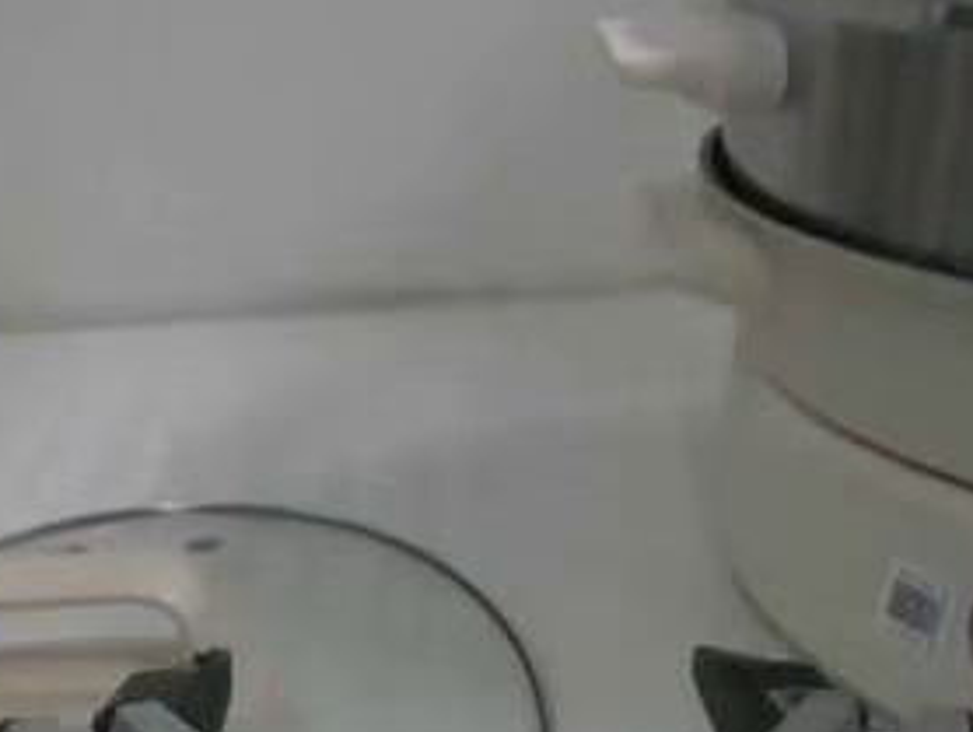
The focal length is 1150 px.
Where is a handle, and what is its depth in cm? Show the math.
Position in the image: (712, 61)
Edges: (610, 63), (789, 63)
Span in pixels = 789 - 610 = 179 px
True span ~ 4.7 cm
Distance = focal length * true span / span in pixels = 1150 * 4.7 / 179 = 30.2 cm
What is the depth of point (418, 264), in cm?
67.9
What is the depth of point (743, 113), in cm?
32.1
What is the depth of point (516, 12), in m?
0.619
